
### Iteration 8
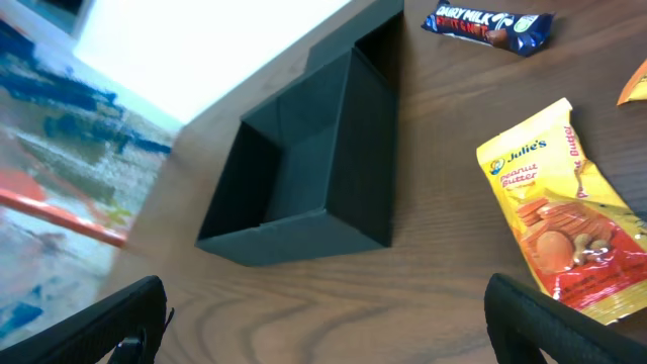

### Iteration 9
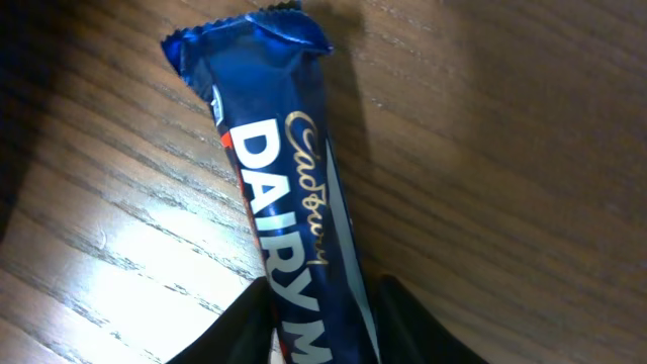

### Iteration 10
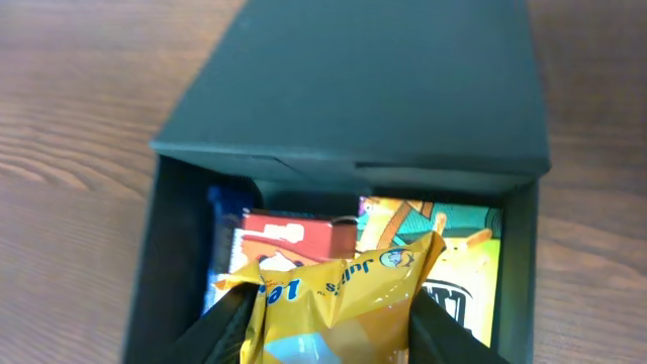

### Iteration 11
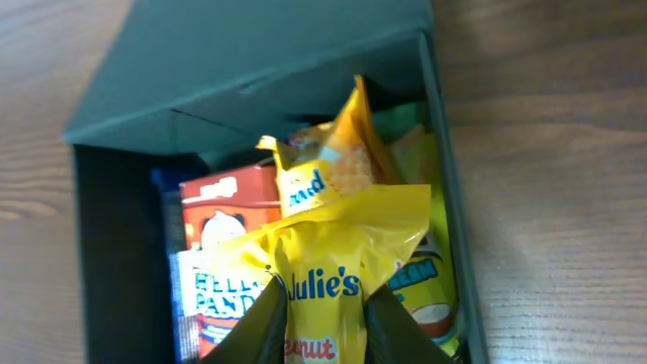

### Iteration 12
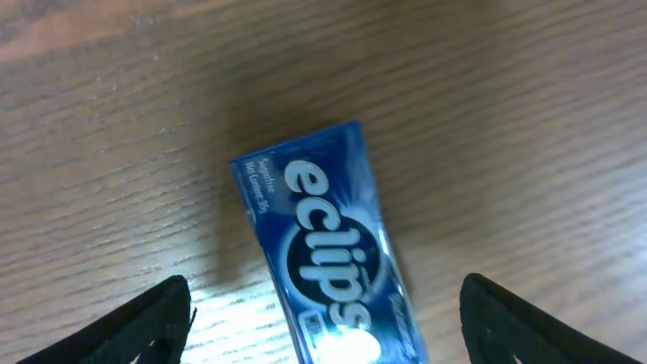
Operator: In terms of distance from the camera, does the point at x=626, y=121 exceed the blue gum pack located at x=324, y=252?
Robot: Yes.
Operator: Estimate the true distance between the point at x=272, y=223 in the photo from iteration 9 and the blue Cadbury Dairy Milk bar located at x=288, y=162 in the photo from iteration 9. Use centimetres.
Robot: 1.3
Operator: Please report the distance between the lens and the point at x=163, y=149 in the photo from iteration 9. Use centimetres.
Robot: 9.5
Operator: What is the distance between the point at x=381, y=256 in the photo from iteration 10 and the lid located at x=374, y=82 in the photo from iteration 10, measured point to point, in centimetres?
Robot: 11.0
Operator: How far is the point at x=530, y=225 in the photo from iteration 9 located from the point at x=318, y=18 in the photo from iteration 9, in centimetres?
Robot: 8.6
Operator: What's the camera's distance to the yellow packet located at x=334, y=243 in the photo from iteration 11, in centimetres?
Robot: 8.8
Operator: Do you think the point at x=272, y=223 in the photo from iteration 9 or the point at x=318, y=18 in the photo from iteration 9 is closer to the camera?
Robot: point at x=272, y=223 in the photo from iteration 9
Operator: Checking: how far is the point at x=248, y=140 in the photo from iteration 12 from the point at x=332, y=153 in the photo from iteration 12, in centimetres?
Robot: 3.4
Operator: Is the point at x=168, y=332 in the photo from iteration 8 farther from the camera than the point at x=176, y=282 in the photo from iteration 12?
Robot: Yes.
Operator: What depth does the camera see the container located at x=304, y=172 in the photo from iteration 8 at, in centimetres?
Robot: 41.6
